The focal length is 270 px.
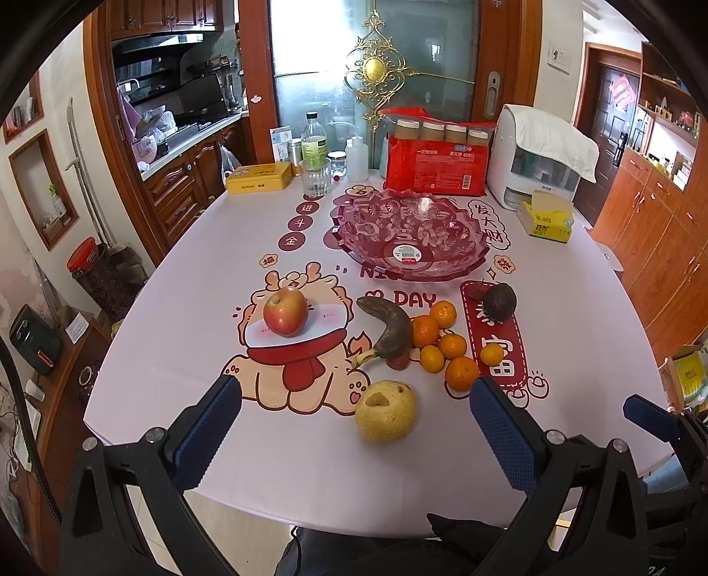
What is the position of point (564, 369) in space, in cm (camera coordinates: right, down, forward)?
(34.8, 11.3, 33.6)

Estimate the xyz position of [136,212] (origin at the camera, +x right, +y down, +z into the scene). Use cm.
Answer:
(-105.8, -43.0, 97.2)

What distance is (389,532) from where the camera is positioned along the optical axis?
0.217 meters

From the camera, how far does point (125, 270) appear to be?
3.761ft

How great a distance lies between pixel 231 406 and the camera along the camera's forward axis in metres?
0.098

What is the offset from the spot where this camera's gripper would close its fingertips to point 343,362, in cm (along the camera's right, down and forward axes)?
(-1.1, 4.9, 23.3)

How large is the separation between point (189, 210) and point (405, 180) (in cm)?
145.0

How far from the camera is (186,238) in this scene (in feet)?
1.872

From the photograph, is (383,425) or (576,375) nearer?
(383,425)

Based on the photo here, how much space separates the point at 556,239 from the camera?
553mm

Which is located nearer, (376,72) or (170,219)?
(376,72)

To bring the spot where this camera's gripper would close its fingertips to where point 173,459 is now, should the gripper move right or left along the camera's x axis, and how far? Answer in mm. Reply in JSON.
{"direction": "left", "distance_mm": 52}

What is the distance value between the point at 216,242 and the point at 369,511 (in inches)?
23.04

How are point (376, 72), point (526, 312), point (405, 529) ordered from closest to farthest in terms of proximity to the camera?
point (405, 529), point (526, 312), point (376, 72)

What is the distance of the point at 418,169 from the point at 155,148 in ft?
4.657

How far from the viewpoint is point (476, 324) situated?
401 millimetres

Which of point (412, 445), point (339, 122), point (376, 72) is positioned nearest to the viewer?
point (412, 445)

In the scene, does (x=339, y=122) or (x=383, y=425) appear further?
(x=339, y=122)

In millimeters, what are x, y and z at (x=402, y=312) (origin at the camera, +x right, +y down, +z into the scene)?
(68, 15, 366)

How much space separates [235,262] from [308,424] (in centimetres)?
34.7

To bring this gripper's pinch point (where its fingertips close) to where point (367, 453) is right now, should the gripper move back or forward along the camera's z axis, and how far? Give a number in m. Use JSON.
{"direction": "forward", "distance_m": 0.152}

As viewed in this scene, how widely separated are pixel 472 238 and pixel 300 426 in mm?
424

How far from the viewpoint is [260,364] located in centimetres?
36.0

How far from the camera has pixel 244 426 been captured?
301 millimetres

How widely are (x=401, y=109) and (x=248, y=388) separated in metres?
0.681

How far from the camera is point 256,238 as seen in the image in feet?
1.819

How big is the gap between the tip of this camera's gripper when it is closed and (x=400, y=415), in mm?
161
